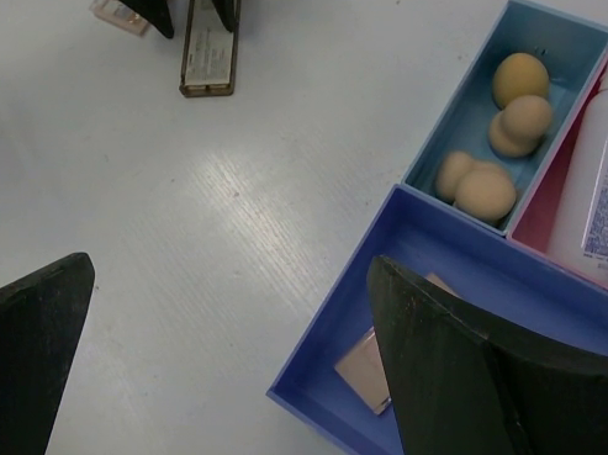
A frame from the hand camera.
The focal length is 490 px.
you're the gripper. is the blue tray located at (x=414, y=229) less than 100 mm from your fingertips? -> no
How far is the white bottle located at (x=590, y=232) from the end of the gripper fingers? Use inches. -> 11.0 in
